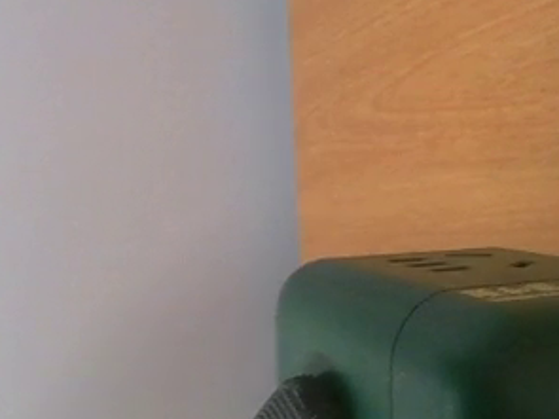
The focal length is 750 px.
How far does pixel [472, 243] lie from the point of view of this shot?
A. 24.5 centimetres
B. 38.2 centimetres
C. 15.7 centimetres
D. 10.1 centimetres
B. 38.2 centimetres
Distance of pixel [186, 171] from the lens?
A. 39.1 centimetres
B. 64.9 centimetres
B. 64.9 centimetres
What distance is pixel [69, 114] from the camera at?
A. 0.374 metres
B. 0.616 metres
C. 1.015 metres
B. 0.616 metres
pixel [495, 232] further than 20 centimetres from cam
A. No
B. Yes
B. Yes
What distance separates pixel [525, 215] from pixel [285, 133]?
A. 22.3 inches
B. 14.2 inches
B. 14.2 inches
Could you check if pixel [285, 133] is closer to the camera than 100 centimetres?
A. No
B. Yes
B. Yes
